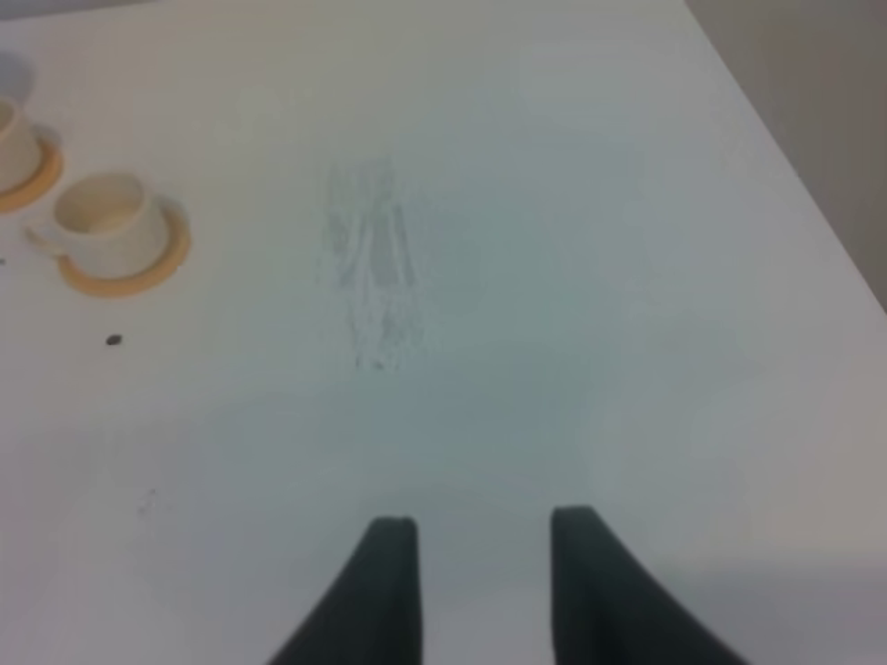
**left/right distance from the fingertips to the orange coaster at pixel x=125, y=287
Reply in plain English.**
Approximately 180 mm left.

**How far the fingers are from the white teacup at pixel x=88, y=218? Reply in plain English.**
422 mm away.

**find the forward offset of the orange coaster at pixel x=125, y=287 from the fingertips along the gripper's pointing direction
Reply in plain English.**
347 mm forward.

